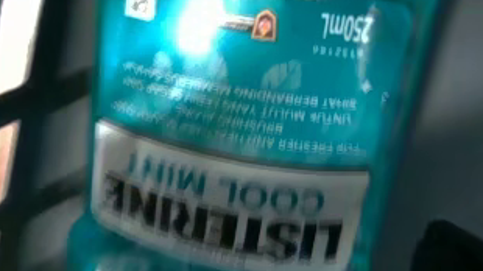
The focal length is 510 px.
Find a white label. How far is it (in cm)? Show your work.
Position in the image: (248, 218)
Edge pixels: (92, 182), (355, 232)
Apparent size = √((355 - 92)² + (232 - 182)²) = 268 px
Actual size ≈ 5.7 cm
Depth = focal length · actual size / apparent size = 510 · 5.7 / 268 = 10.8 cm
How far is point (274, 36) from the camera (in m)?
0.092
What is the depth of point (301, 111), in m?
0.095
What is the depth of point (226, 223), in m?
0.103
